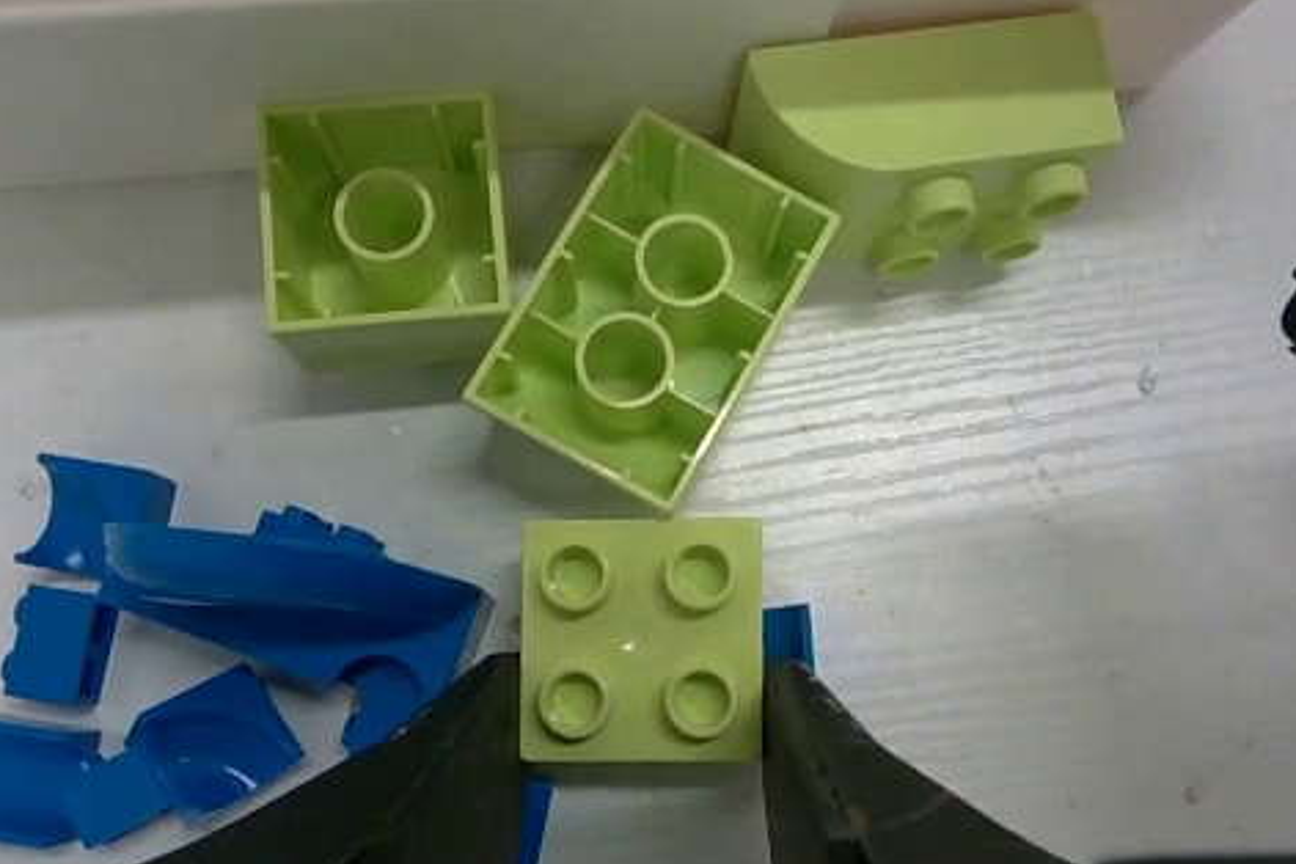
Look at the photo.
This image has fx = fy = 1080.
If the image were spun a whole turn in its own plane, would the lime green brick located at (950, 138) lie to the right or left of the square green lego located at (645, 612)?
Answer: right
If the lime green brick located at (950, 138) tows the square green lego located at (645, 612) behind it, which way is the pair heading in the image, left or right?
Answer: right
